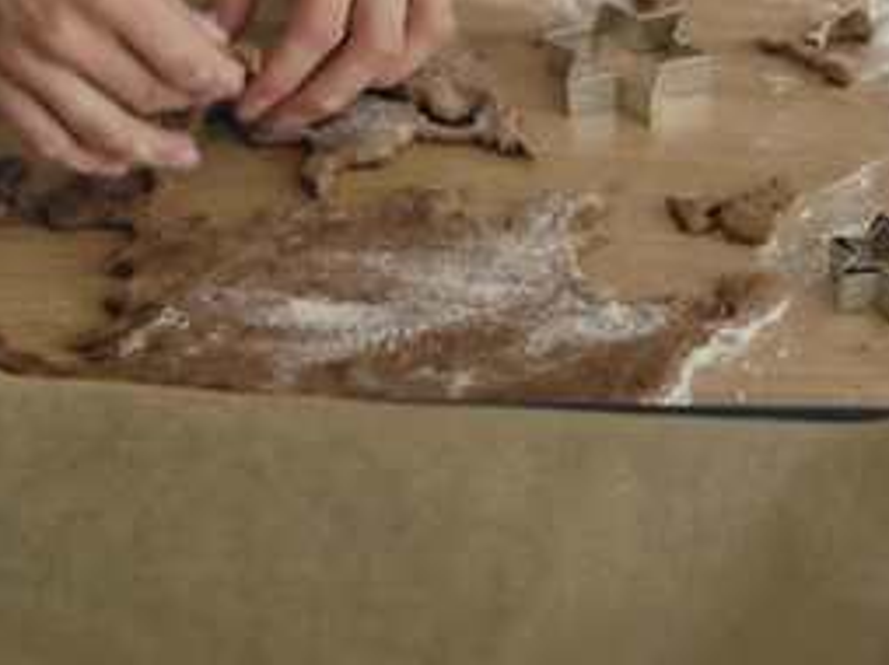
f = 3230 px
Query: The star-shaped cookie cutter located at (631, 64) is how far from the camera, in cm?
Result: 122.1
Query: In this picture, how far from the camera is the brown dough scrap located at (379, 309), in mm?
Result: 1128
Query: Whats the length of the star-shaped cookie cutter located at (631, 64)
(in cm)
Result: 6.1
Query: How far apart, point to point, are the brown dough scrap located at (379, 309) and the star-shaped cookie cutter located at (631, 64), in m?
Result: 0.152
